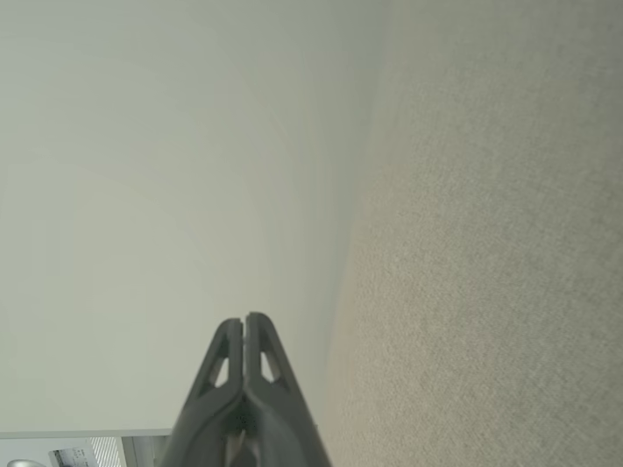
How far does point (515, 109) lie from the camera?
0.681ft

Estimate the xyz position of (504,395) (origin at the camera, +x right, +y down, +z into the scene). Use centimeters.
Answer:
(8.5, 7.3, 20.4)

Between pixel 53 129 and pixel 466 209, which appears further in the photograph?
pixel 53 129

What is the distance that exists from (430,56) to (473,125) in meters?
0.076

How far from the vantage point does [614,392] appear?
0.512ft

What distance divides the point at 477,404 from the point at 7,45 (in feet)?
1.785

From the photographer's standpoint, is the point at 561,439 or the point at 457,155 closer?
the point at 561,439

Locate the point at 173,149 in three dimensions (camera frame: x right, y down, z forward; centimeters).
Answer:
(-16.9, -10.4, 51.3)

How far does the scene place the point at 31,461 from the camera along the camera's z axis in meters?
0.943

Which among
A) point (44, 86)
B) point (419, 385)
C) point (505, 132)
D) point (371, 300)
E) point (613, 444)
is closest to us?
point (613, 444)

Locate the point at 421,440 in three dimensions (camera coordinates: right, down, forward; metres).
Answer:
(0.066, 0.127, 0.270)

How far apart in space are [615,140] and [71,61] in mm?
490

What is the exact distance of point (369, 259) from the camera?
1.231 ft

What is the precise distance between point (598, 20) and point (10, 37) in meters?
0.514

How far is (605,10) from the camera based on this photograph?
16.6cm

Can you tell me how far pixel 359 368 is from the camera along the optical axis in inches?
14.91

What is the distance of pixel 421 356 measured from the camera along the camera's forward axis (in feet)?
0.899

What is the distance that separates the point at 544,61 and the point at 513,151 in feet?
0.121

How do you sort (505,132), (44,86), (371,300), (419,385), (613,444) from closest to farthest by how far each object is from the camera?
(613,444) < (505,132) < (419,385) < (371,300) < (44,86)

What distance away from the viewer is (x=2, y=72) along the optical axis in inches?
17.22

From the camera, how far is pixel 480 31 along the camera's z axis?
0.776 feet

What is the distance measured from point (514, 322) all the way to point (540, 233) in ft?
0.134

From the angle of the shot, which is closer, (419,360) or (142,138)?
(419,360)
